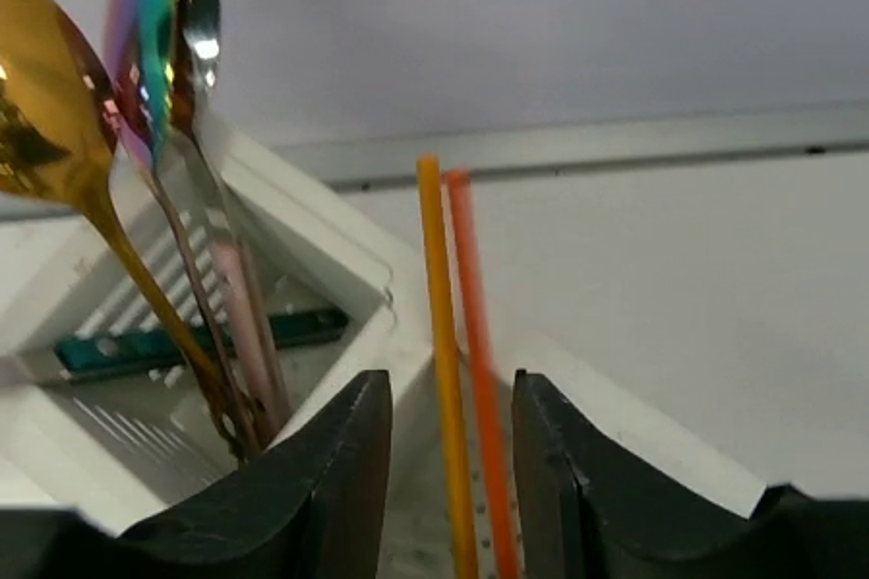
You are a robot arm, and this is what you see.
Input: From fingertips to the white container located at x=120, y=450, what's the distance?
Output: Distance is 10.3 centimeters.
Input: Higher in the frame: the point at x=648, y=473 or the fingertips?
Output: The fingertips are higher in the frame.
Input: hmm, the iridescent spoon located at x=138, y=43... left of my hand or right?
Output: Left, as far as I can tell.
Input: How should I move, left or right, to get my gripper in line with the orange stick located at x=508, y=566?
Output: Right, that's it.
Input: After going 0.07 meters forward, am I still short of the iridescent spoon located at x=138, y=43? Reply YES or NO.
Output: YES
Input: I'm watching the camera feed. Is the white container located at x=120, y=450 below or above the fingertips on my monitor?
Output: The white container located at x=120, y=450 appears below the fingertips in the picture.
